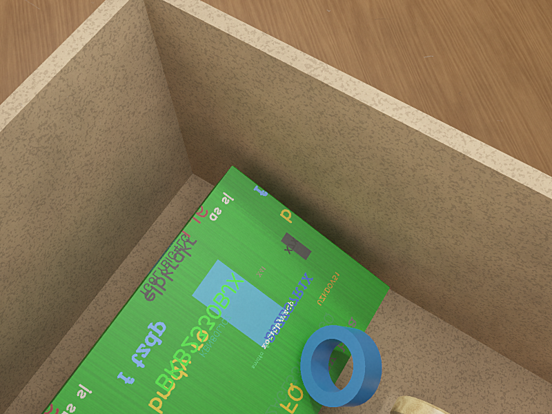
Operator: Distance of the spot at pixel (103,100) from the lens? In m, please. Tell me briefly.
Robot: The spot at pixel (103,100) sits about 0.336m away.
Operator: Depth reading at the spot at pixel (233,281)? In m, please. Tell me briefly.
Robot: Close to 0.373m.
Operator: Say the depth of the spot at pixel (492,412). In m, please. Tell me briefly.
Robot: Around 0.427m.
